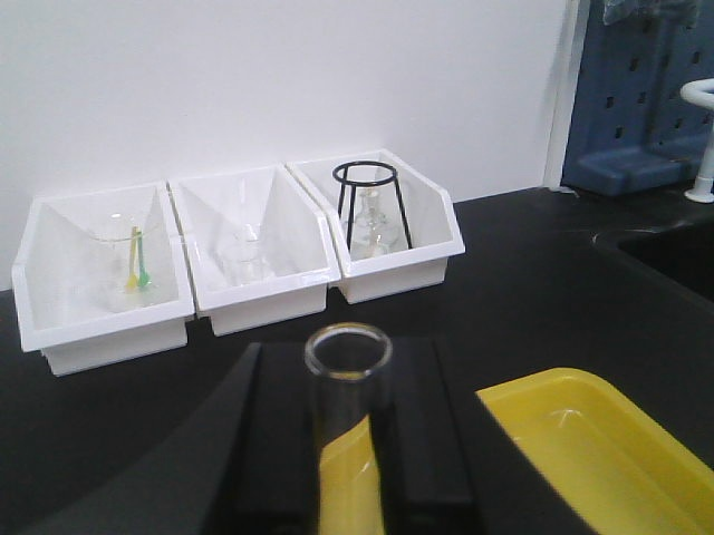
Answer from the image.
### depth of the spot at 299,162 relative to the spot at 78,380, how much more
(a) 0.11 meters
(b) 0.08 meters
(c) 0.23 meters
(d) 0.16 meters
c

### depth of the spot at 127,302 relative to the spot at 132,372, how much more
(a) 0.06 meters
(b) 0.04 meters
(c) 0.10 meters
c

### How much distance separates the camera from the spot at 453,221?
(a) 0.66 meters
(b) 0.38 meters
a

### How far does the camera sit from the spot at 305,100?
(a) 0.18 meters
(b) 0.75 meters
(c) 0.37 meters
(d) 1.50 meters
b

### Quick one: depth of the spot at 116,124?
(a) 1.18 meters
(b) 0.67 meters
b

